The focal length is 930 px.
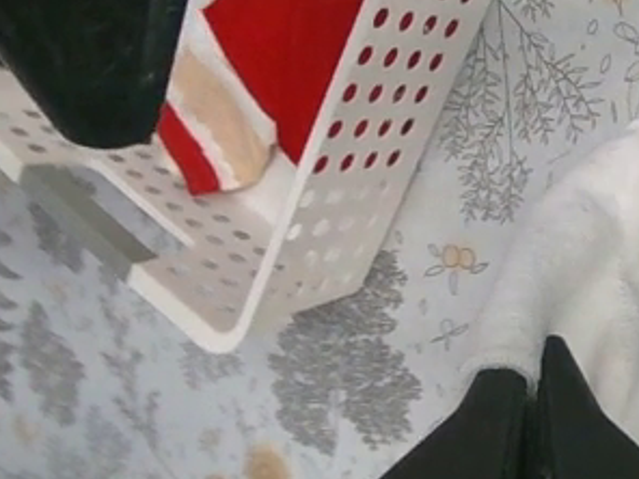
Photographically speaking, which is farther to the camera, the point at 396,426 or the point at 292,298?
the point at 396,426

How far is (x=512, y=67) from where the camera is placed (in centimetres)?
37.5

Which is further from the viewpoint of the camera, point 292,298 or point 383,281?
point 383,281

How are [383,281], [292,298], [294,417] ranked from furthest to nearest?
[294,417] → [383,281] → [292,298]

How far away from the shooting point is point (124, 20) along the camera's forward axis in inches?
5.54

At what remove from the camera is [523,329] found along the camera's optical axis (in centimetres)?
13.7

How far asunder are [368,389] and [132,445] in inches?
6.89

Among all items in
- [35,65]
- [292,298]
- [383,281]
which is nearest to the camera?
[35,65]

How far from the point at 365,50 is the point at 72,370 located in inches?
12.96

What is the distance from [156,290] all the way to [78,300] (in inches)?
7.49

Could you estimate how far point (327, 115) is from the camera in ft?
1.090

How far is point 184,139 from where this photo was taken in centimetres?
48.3

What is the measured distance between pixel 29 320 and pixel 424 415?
285 mm

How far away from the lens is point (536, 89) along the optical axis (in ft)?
1.210

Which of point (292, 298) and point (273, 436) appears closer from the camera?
point (292, 298)

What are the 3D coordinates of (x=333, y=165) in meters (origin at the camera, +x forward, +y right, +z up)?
(0.356, 0.007, 0.028)

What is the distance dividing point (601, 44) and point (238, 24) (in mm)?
181

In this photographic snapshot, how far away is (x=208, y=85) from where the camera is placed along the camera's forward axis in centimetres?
47.2

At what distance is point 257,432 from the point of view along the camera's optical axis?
495 millimetres

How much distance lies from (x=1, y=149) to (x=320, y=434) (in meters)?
0.195

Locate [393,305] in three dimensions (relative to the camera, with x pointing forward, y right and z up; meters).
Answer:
(0.429, 0.035, -0.030)

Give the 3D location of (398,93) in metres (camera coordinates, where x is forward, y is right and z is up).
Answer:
(0.364, 0.031, 0.057)

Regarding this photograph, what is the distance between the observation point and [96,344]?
0.571 meters
